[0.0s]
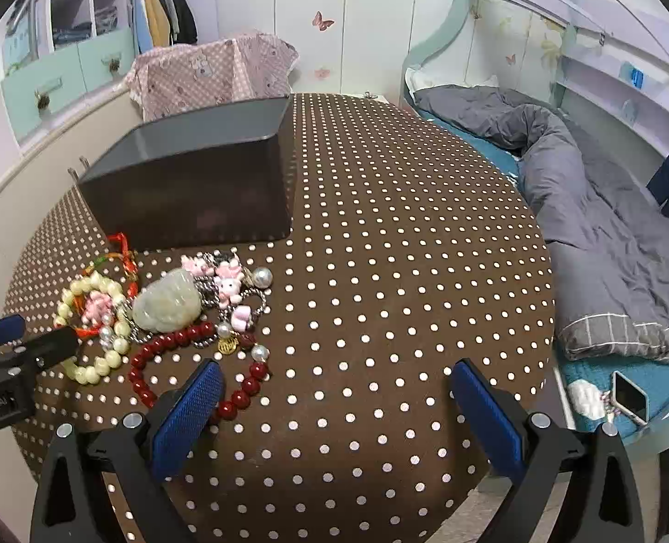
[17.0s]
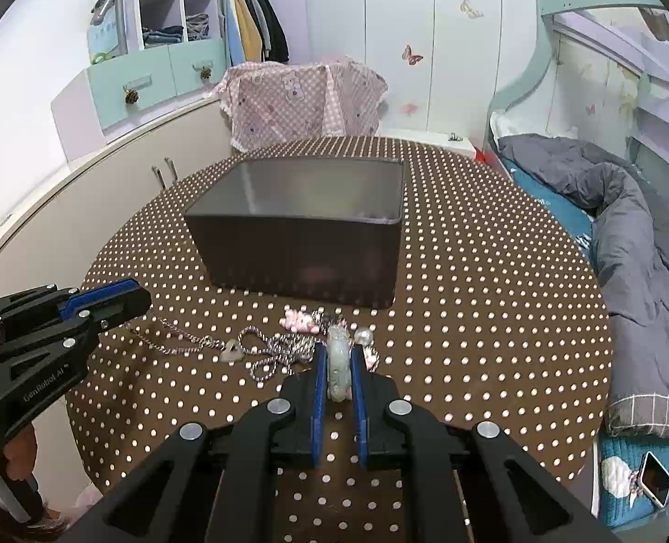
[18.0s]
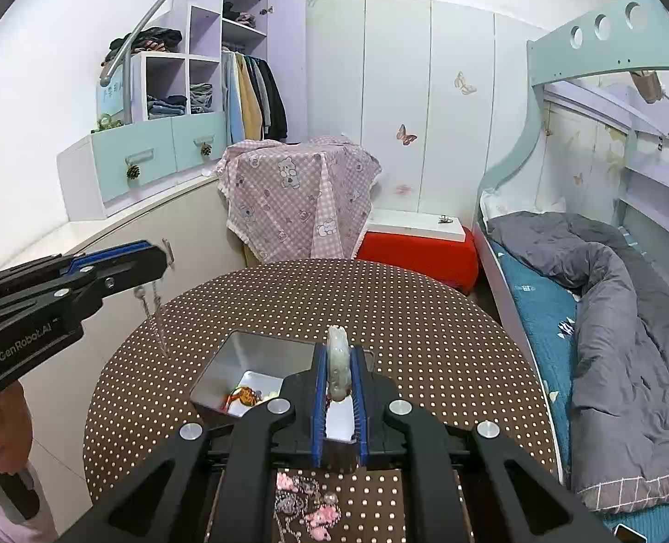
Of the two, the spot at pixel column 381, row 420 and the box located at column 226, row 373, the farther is the box located at column 226, row 373.
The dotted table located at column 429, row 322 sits 37.4 centimetres from the camera.
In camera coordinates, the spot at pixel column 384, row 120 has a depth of 151.2 centimetres.
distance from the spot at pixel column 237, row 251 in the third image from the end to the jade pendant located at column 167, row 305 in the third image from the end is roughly 5.9 centimetres
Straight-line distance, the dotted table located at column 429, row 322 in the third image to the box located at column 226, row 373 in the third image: 26.8 centimetres.
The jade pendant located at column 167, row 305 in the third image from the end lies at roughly 12.6 centimetres from the camera.
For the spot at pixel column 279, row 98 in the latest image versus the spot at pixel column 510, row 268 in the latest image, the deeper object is the spot at pixel column 279, row 98 in the latest image.
